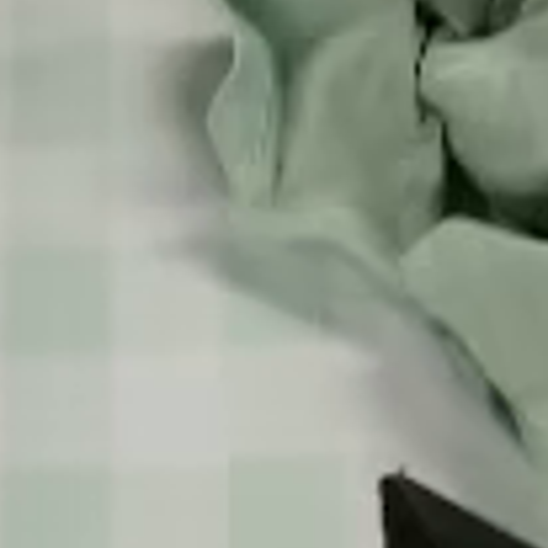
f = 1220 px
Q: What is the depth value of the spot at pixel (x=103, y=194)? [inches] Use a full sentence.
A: The spot at pixel (x=103, y=194) has a depth from the camera of 17.7in.
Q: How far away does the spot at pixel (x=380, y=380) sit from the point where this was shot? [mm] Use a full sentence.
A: From where the picture was taken, the spot at pixel (x=380, y=380) is about 430mm away.
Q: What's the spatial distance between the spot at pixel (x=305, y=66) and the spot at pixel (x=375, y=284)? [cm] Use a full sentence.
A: The vector from the spot at pixel (x=305, y=66) to the spot at pixel (x=375, y=284) has a length of 8.8cm.
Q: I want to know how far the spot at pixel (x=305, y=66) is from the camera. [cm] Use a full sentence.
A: From the lens, the spot at pixel (x=305, y=66) is about 46.1cm away.
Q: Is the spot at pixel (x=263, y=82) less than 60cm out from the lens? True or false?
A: True.
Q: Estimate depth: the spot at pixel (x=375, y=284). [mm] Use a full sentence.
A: The distance between the lens and the spot at pixel (x=375, y=284) is 440mm.
